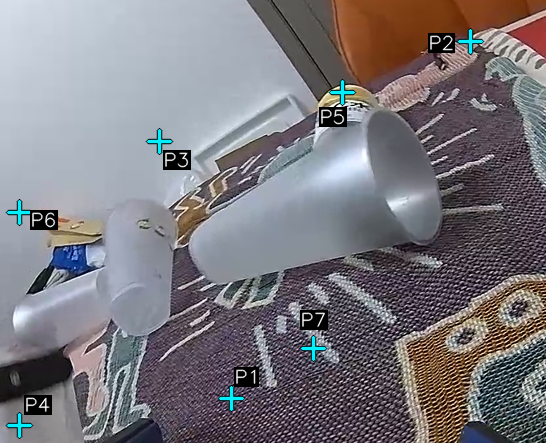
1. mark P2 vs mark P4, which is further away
mark P2
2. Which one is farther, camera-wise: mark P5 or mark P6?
mark P6
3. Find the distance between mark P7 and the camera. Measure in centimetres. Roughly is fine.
roughly 28 cm
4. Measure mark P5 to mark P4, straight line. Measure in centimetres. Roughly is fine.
roughly 37 cm
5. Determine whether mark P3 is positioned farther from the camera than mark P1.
yes
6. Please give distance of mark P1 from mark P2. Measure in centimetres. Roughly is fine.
roughly 47 cm
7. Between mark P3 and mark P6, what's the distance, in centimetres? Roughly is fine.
roughly 80 cm
